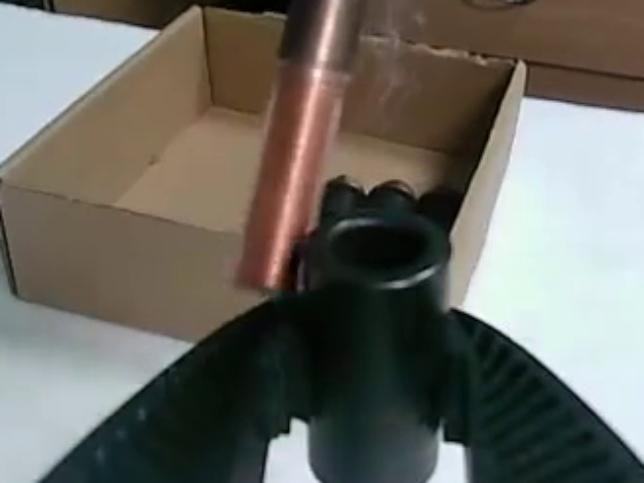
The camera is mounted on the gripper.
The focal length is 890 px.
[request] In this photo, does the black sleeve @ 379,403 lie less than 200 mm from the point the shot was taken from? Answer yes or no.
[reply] Yes
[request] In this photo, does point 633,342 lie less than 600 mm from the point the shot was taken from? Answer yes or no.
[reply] Yes
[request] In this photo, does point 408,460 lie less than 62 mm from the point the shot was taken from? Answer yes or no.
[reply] No
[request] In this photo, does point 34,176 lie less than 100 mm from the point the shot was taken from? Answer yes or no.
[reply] No
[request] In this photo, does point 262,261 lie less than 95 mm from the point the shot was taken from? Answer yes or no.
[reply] No
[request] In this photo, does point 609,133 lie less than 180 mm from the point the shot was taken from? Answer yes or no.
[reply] No
